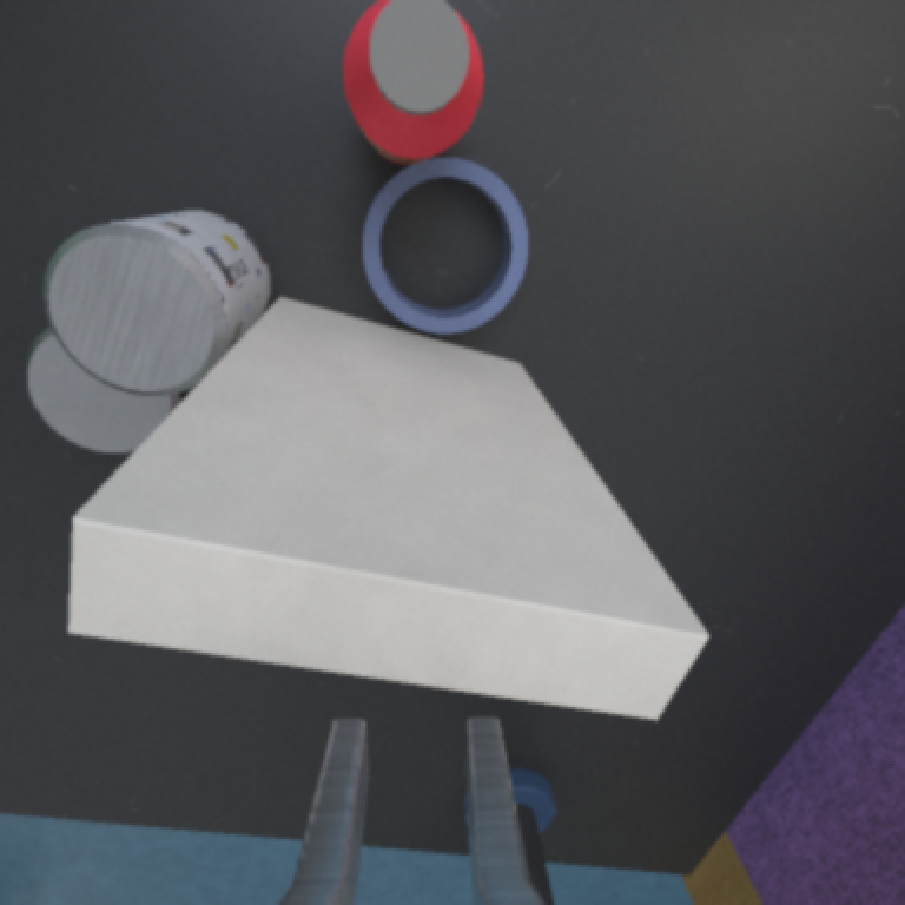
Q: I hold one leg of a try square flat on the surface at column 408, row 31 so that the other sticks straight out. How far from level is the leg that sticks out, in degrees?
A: 90
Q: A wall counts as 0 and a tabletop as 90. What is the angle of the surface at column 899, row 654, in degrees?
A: 0
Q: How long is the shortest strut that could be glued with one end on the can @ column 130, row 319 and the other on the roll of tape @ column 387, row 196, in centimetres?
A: 5.8
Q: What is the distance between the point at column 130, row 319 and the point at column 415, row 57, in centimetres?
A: 15.7
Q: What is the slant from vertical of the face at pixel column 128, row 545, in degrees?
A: 89
